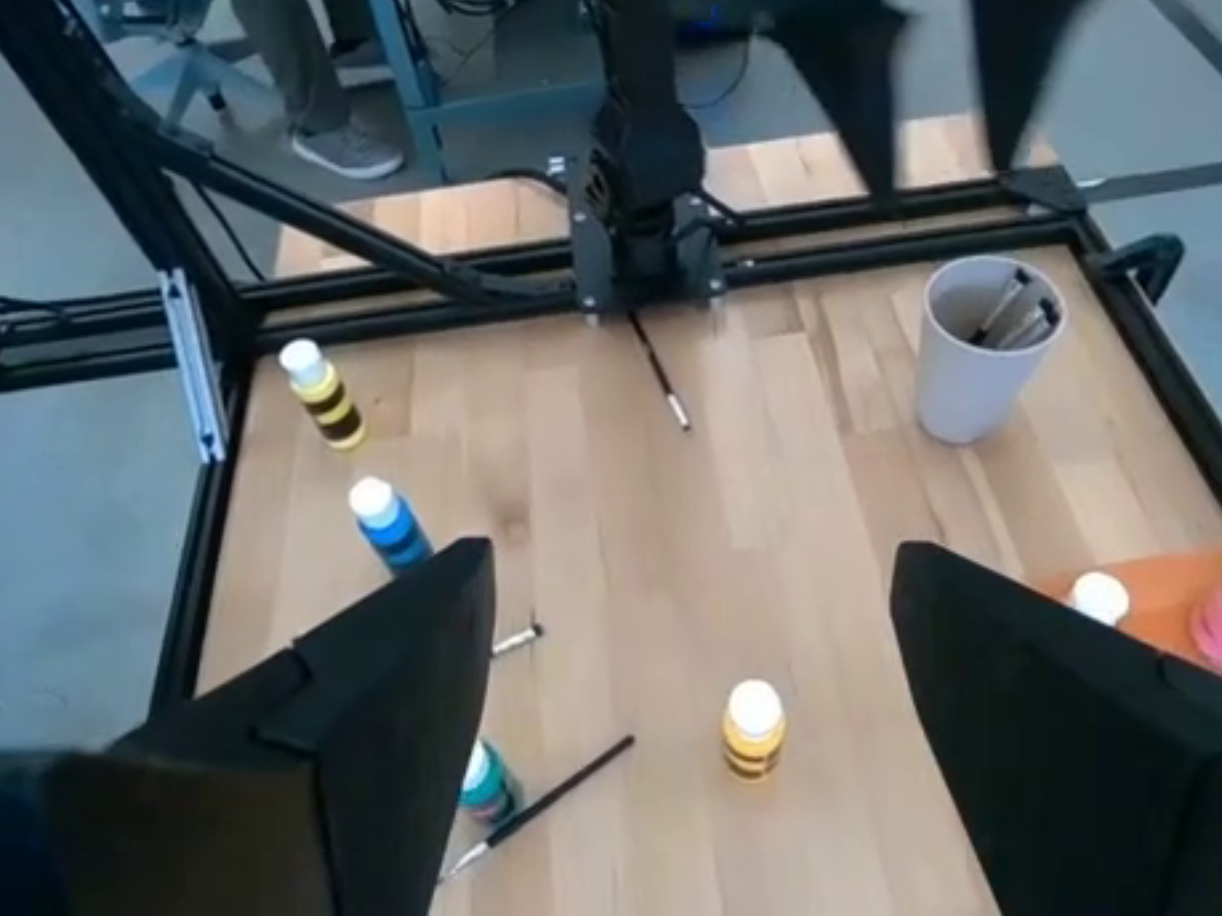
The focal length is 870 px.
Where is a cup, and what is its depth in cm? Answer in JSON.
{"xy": [973, 374], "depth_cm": 55.8}
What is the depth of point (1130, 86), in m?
2.172
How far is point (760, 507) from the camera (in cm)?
62.4
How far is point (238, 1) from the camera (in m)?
1.809
